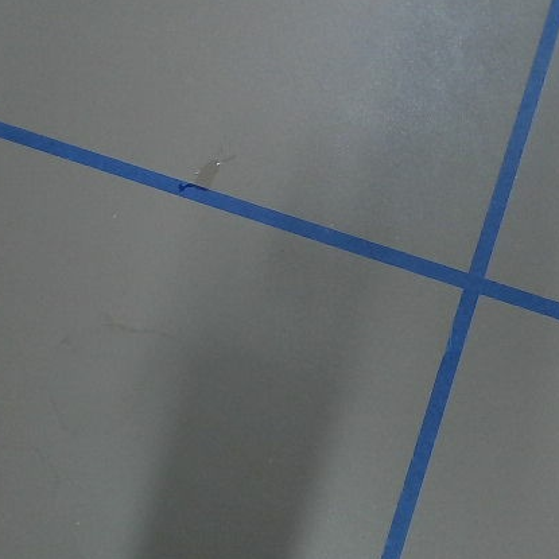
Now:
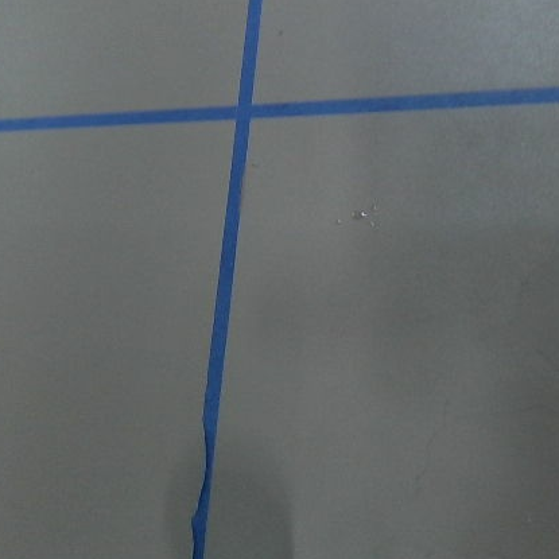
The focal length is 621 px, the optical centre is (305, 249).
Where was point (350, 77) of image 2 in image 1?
out of view
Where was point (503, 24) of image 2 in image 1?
[140, 101]
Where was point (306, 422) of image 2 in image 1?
out of view
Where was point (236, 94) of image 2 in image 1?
out of view
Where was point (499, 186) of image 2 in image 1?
[78, 245]
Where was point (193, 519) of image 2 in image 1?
out of view
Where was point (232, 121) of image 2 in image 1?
out of view
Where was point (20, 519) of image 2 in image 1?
out of view
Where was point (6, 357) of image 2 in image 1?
out of view
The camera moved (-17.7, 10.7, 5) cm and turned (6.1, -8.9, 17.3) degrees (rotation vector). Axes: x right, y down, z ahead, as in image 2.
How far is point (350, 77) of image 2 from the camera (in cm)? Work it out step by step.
Same point in image 1: out of view, so can't triangulate
Depth by eye ≈ 38.5 cm
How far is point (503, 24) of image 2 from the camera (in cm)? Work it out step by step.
Same point in image 1: (140, 101)
Lens distortion: small
With the camera's turn undone = (140, 101) rotated by (-6.1, 8.9, -17.3) degrees = (216, 211)
Parallax in x = 216 − 503 = -287 px
Pixels from centre = 216 − 305 = -89 px
Depth = (focal length × move right − pixels from centre × move ahead) ÷ parallax = (621 × (-17.7) − (-89) × 5) ÷ (-287) = (-10991.7 − (-445)) ÷ (-287) = -10546.7 ÷ (-287) = 36.7 cm
